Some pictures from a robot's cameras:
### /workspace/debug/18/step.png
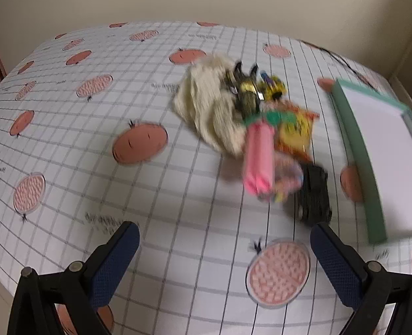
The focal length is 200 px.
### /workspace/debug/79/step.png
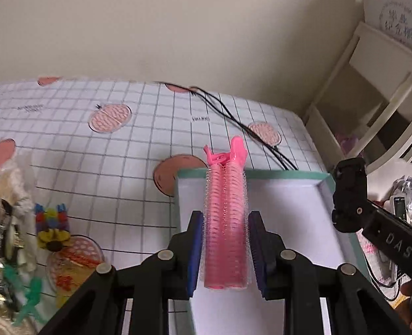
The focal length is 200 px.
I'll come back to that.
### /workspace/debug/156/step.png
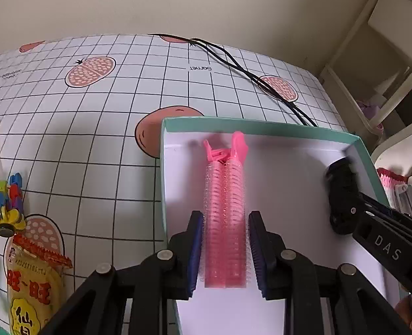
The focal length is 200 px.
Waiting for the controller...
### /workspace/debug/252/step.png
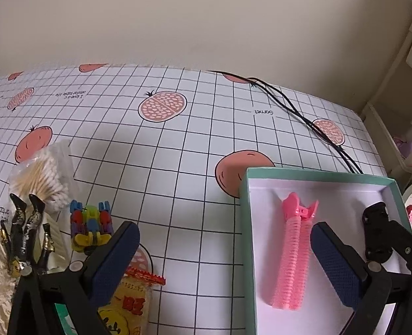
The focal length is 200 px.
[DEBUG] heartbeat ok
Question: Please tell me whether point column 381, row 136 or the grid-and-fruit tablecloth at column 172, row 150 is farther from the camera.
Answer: Point column 381, row 136

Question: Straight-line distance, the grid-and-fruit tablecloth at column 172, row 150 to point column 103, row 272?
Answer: 16.7 cm

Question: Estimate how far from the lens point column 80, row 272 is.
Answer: 6.3 cm

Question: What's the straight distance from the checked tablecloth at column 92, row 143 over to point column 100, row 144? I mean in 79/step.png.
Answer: 1.3 cm

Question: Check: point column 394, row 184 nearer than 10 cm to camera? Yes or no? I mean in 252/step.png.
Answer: No

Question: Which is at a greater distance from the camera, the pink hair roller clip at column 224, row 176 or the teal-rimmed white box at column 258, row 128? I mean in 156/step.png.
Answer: The teal-rimmed white box

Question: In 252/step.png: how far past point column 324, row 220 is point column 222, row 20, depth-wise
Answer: 12.6 cm

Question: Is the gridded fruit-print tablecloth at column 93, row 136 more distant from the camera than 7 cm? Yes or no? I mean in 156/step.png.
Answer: Yes

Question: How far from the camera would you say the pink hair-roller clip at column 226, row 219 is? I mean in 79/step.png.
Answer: 11.1 cm

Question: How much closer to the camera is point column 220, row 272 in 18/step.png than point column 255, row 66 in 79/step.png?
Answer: 24.2 cm

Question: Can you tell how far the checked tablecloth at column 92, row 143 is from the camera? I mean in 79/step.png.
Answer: 24.3 cm

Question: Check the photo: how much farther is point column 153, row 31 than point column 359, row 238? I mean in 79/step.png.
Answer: 7.4 cm

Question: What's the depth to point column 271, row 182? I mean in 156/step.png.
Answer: 16.9 cm

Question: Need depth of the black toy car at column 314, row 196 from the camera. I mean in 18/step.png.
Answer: 18.0 cm

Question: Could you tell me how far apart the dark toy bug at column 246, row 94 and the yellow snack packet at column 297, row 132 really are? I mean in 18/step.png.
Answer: 7.7 cm

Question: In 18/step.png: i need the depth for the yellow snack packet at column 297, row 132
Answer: 22.4 cm

